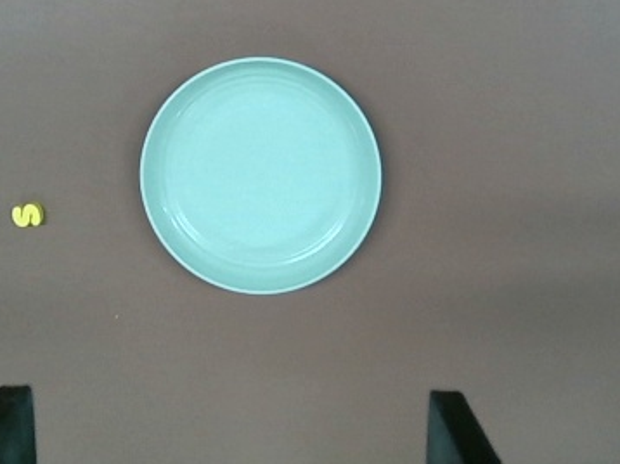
Tell me how far into the scene pixel (354, 25) sits, measured from the camera. Use mm.

538 mm.

Estimate how far from the lens pixel (539, 393) is. Use mm.

623 mm.

What depth would a depth sensor at the camera report for pixel (135, 99)? Use mm.

554 mm.

